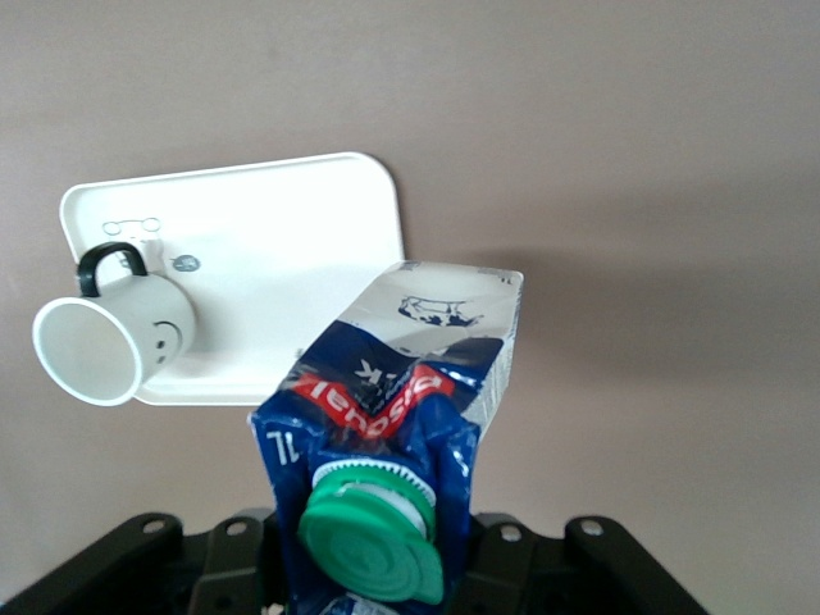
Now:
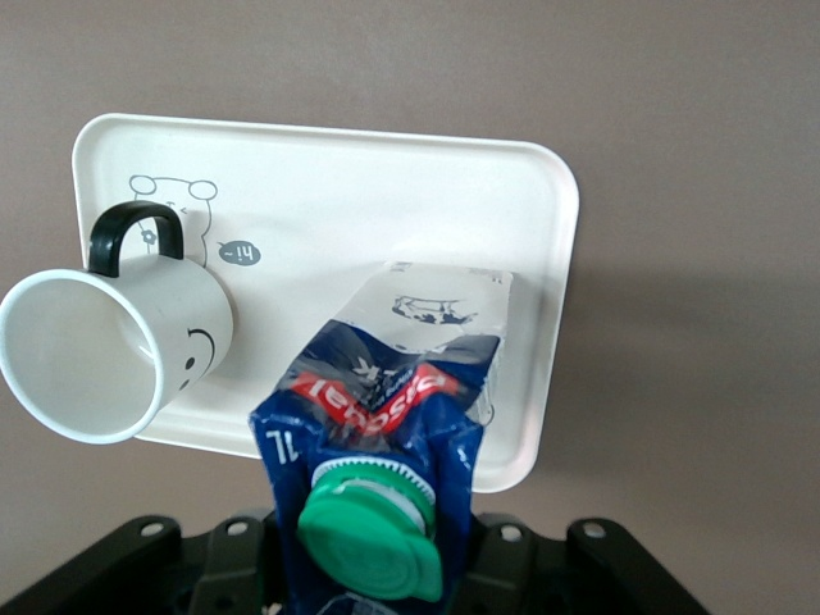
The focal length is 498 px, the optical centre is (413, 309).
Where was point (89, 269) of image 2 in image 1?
[81, 294]
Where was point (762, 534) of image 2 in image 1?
[595, 405]
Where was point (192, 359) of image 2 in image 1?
[162, 342]
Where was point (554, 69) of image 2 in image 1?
[359, 98]
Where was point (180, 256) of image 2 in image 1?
[145, 274]
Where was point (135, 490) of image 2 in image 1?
[159, 443]
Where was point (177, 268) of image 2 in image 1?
[144, 282]
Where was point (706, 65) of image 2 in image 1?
[461, 76]
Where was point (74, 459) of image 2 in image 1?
[115, 427]
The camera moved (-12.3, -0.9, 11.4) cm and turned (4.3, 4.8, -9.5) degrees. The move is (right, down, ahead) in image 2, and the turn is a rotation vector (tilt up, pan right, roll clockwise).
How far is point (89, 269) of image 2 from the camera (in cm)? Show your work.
In image 1: (81, 294)
Lens distortion: small
Without the rotation = (81, 294) rotated by (-4.3, -4.8, 9.5) degrees = (23, 270)
Disparity in x = 23 − 89 = -66 px
Pixels from centre = 23 − 413 = -390 px
Depth = (focal length × move right − pixels from centre × move ahead) / disparity = (498 × (-12.3) − (-390) × 11.4) / (-66) = (-6125.4 − (-4446)) / (-66) = -1679.4 / (-66) = 25.4 cm
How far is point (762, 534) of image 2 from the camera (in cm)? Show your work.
In image 1: (595, 405)
Lens distortion: small
Without the rotation = (595, 405) rotated by (-4.3, -4.8, 9.5) degrees = (531, 467)
Disparity in x = 531 − 762 = -231 px
Pixels from centre = 531 − 413 = 118 px
Depth = (focal length × move right − pixels from centre × move ahead) / disparity = (498 × (-12.3) − 118 × 11.4) / (-231) = (-6125.4 − 1345.2) / (-231) = -7470.6 / (-231) = 32.3 cm
